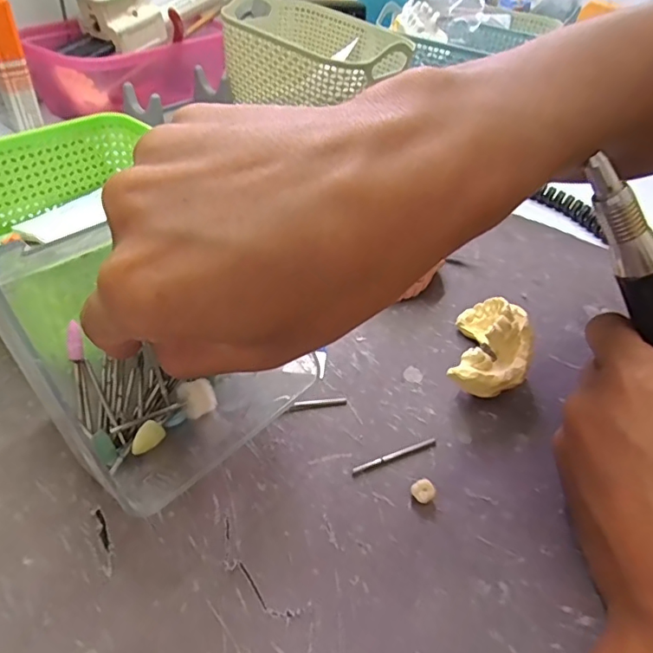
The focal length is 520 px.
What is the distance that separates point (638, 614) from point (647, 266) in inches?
4.96

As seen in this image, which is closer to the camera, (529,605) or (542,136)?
(542,136)

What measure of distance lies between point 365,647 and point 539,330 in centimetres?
21.1

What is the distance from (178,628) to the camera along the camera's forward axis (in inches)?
6.84

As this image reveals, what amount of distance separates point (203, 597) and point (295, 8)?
53.8 centimetres

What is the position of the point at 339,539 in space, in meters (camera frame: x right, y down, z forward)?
(0.005, 0.085, 0.204)

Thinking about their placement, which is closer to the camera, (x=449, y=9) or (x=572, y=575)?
(x=572, y=575)

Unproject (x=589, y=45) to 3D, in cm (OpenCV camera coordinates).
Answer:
(9.4, -10.1, 19.1)

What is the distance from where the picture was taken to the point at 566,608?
19.4 centimetres

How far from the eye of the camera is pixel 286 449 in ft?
0.762

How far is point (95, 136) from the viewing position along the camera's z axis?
332mm

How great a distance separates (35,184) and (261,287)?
25.1 centimetres

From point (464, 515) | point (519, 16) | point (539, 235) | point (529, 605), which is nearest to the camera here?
point (529, 605)

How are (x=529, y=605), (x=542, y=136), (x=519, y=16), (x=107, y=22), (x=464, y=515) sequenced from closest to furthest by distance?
(x=542, y=136)
(x=529, y=605)
(x=464, y=515)
(x=107, y=22)
(x=519, y=16)

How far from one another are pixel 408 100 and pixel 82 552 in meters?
0.191

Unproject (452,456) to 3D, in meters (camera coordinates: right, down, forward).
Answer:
(0.058, 0.060, 0.239)

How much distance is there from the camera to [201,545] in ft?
0.641

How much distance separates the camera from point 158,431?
212 mm

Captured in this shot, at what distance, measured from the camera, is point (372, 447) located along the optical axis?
238mm

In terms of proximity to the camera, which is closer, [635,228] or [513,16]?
[635,228]

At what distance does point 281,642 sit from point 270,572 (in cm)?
2.4

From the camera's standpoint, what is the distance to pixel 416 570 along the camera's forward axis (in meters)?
0.199

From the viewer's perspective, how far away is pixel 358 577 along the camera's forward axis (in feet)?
0.635
